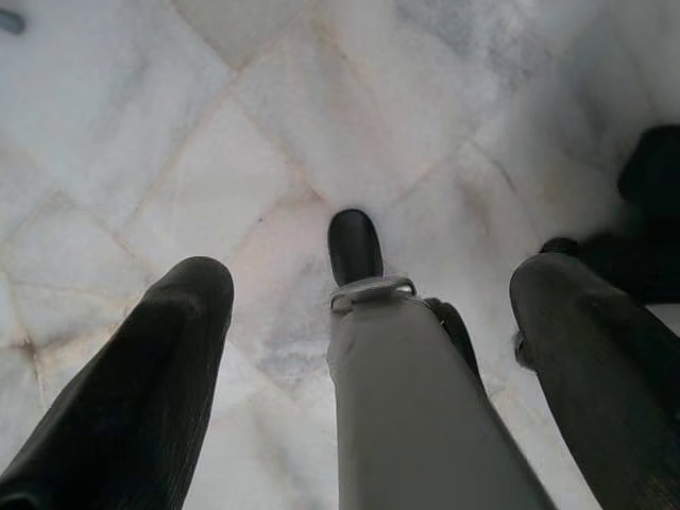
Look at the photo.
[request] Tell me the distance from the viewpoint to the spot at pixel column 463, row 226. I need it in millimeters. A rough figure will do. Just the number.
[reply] 602
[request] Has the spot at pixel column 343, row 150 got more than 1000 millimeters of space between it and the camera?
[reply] No
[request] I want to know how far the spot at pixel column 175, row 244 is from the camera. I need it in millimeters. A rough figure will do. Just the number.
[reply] 608
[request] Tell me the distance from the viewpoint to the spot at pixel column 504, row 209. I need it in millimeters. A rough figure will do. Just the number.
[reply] 599
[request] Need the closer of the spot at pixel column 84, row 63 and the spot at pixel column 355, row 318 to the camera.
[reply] spot at pixel column 355, row 318
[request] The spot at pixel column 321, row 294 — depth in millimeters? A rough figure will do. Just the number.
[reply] 616
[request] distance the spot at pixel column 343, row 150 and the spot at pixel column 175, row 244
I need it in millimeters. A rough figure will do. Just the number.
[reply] 271
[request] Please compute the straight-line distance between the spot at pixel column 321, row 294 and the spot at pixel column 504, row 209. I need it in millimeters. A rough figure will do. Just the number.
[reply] 281
